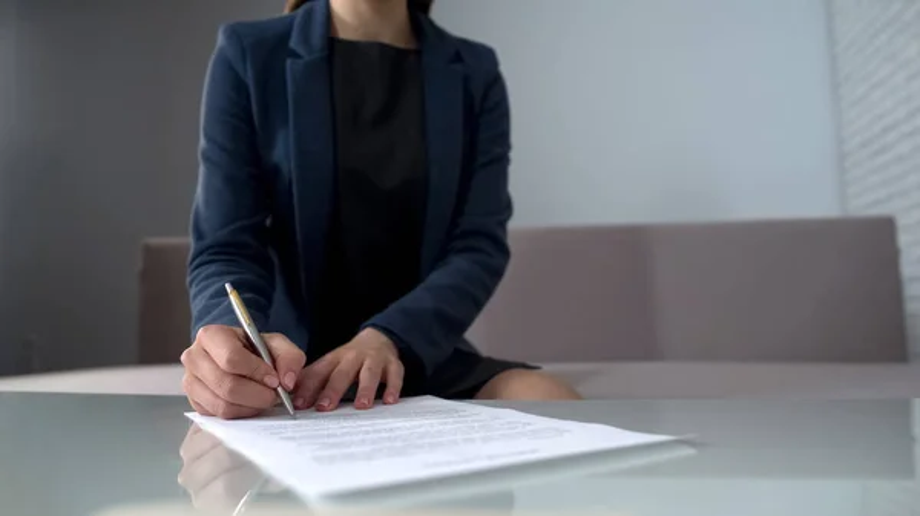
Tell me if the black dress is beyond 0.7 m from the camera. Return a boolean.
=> True
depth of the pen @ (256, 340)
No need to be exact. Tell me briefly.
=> 0.9 m or so.
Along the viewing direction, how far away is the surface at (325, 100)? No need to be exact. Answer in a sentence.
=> I'd say 1.3 m.
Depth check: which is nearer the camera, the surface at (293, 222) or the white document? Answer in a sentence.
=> The white document is closest.
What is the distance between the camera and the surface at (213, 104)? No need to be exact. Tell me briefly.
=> Roughly 1.3 m from the viewpoint.
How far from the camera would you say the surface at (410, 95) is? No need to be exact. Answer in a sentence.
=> I'd estimate 1.4 m.
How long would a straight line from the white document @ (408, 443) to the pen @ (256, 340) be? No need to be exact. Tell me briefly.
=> Approximately 0.2 m.
